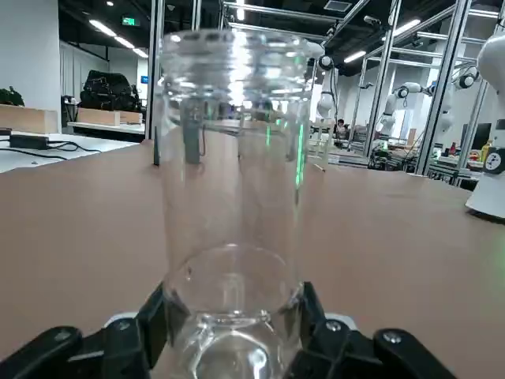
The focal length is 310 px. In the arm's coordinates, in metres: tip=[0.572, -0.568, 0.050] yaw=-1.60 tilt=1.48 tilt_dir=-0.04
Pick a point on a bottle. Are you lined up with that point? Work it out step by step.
Bottle: pixel (233, 181)
Where the gripper would land if it went straight down: below the picture
Offset right in the picture: about -0.005 m
Offset up in the picture: about -0.029 m, ignoring height (the point only appears above the landing spot because of the viewpoint)
Picture right, in the arm's axes = (cos(yaw), sin(yaw)) = (cos(-1.60), sin(-1.60)) = (-0.029, -1.000)
Picture up, in the arm's axes = (-sin(yaw), cos(yaw)) = (1.000, -0.029)
Move = offset right * picture right + offset up * picture up = -0.005 * (-0.029, -1.000) + (-0.029) * (1.000, -0.029) = (-0.029, 0.006) m
New position = tip + move = (0.572, -0.568) + (-0.029, 0.006) = (0.543, -0.562) m
Length of the move = sqrt((-0.029)^2 + 0.006^2) = 0.030 m
Lined up (within 0.02 m)? 0.030 >= 0.02, so no
